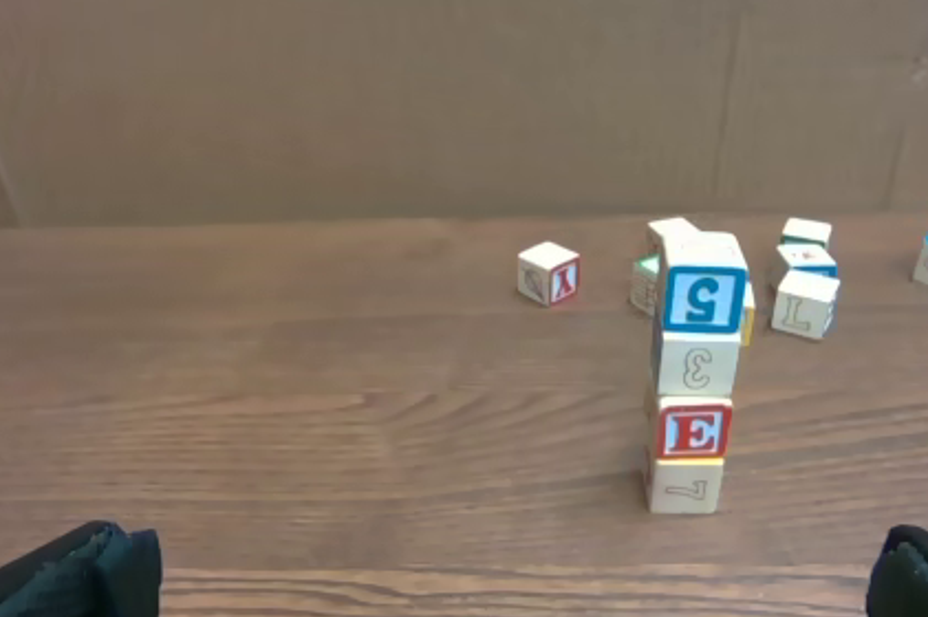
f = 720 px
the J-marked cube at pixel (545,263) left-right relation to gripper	right
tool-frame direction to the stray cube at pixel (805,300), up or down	down
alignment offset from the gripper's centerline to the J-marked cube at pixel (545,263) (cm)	right: 4; down: 11
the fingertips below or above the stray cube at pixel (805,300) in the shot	below
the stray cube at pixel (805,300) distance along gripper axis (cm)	32
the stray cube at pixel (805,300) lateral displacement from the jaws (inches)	right: 7
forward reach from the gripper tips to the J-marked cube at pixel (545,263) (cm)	37
